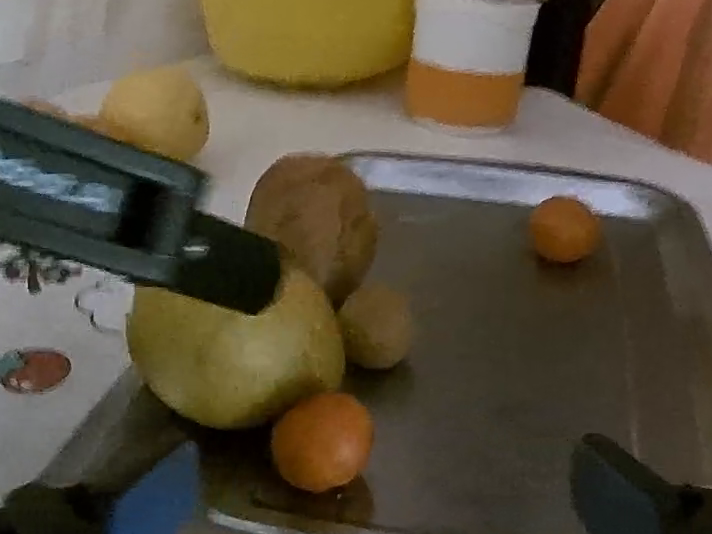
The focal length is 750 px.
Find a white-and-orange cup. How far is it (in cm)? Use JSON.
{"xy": [473, 39], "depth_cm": 45.9}
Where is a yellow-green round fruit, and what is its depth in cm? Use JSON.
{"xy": [223, 369], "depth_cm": 19.8}
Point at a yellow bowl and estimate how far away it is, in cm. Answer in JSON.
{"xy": [328, 26], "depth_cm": 48.9}
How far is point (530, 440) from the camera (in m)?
0.229
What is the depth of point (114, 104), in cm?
36.5
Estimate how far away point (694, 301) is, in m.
0.292
